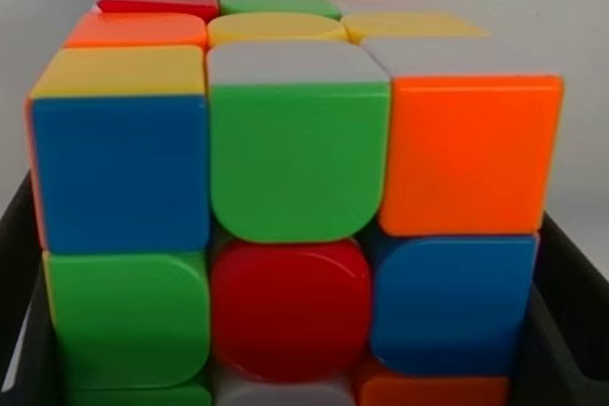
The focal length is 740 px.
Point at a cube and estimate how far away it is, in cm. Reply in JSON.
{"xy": [289, 251], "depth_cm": 8.8}
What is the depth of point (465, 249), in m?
0.088
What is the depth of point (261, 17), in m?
0.112
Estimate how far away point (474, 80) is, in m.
0.081
